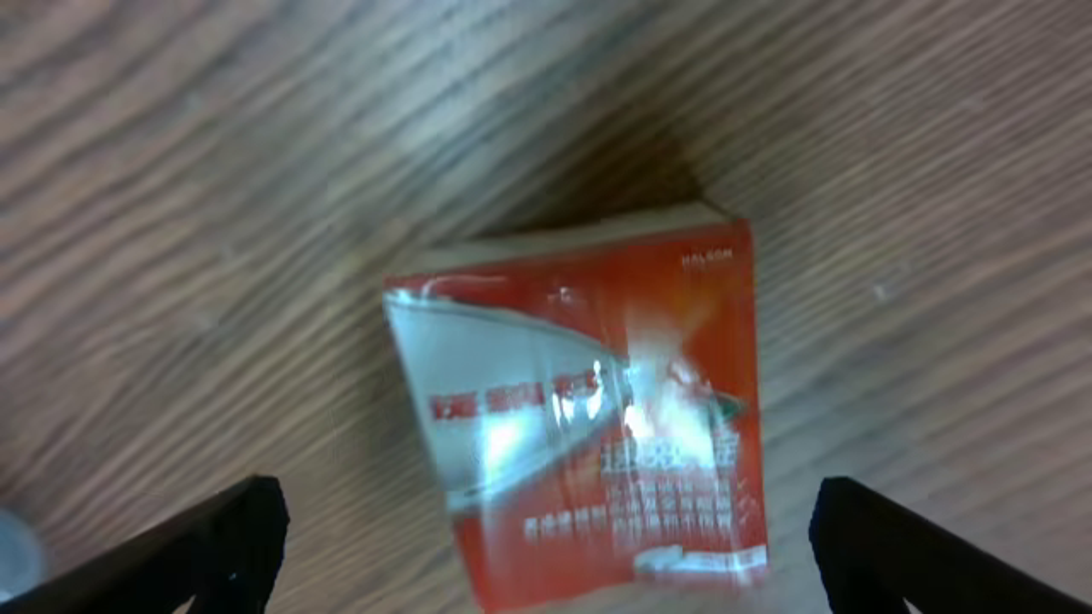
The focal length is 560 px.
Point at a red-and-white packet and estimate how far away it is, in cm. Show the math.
Location: (577, 347)
Edge pixels: (422, 427), (757, 395)
Size in pixels = sqrt((757 - 422)^2 + (427 - 395)^2) = 337 px
Actual size ≈ 6.9 cm
Distance = focal length * actual size / size in pixels = 560 * 6.9 / 337 = 11.5 cm
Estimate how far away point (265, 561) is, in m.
0.090
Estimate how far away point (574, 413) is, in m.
0.114
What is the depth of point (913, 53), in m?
0.115
